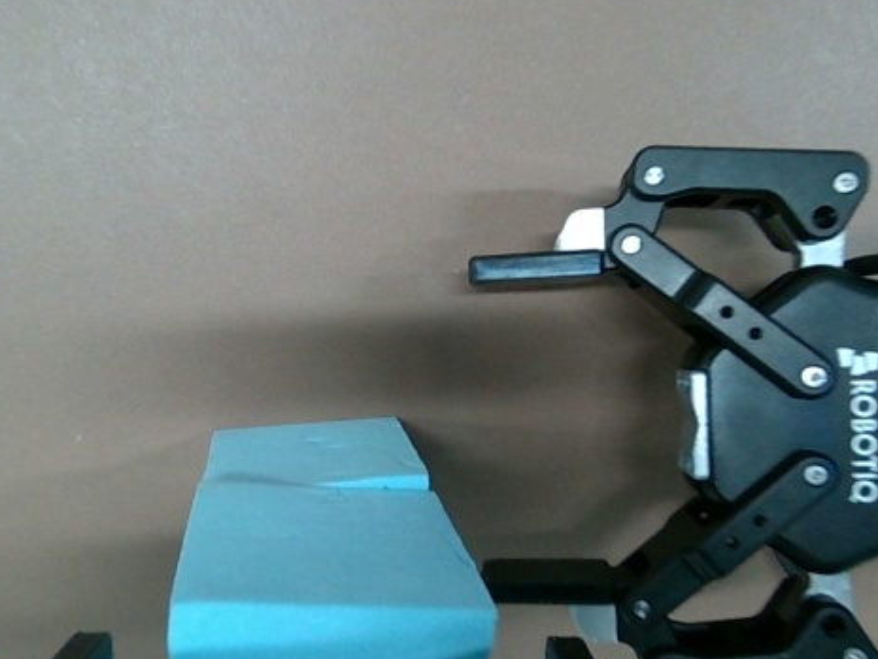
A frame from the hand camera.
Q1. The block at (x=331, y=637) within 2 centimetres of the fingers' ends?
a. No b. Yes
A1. a. No

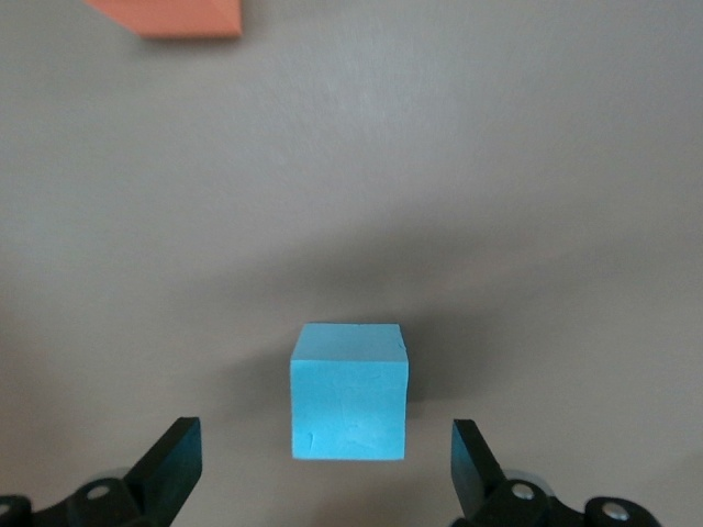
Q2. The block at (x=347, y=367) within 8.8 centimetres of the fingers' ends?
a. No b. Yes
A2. b. Yes

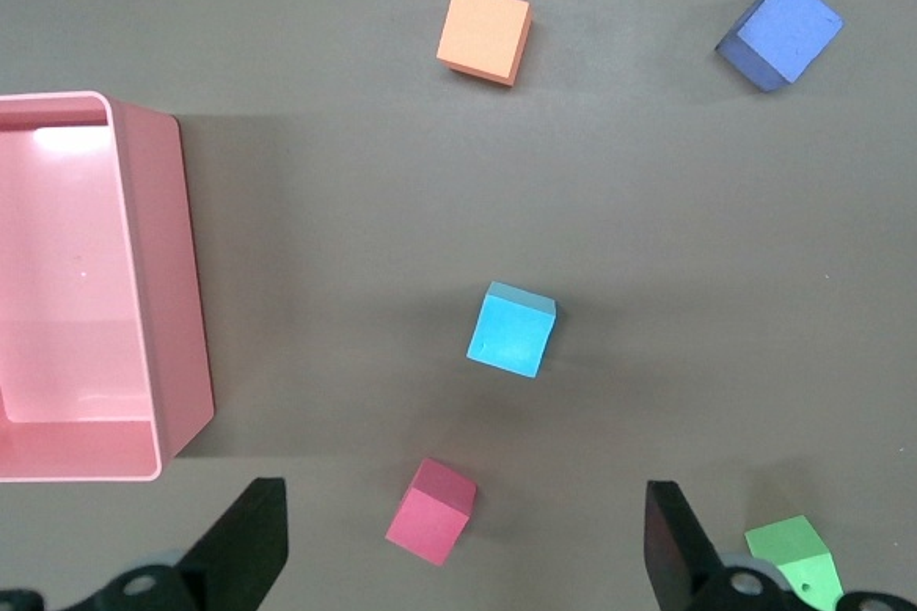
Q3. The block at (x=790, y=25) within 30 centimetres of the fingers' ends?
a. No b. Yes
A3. a. No

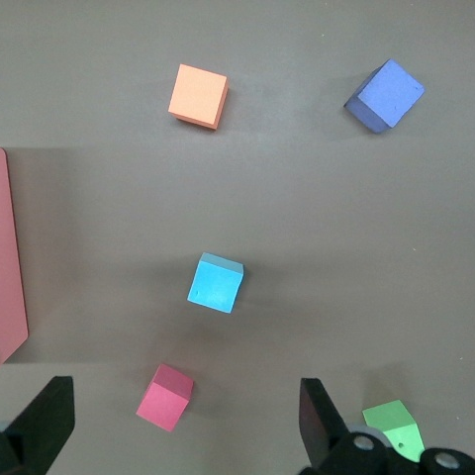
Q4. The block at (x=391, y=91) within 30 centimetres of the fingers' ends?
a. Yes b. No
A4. b. No

